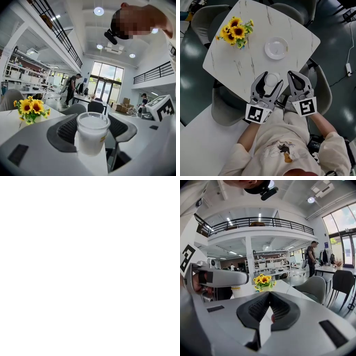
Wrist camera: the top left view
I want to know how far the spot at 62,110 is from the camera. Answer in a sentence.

In this image, the depth of the spot at 62,110 is roughly 0.78 meters.

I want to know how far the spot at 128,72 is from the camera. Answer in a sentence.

In this image, the depth of the spot at 128,72 is roughly 4.52 meters.

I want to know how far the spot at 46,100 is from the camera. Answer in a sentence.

In this image, the depth of the spot at 46,100 is roughly 2.22 meters.

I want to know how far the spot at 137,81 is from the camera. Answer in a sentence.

In this image, the depth of the spot at 137,81 is roughly 3.72 meters.

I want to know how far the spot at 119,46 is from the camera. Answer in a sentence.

In this image, the depth of the spot at 119,46 is roughly 3.10 meters.

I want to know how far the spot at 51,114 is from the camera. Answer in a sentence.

In this image, the depth of the spot at 51,114 is roughly 0.42 meters.

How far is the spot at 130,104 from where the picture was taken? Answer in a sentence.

The distance from the camera to the spot at 130,104 is 3.90 meters.

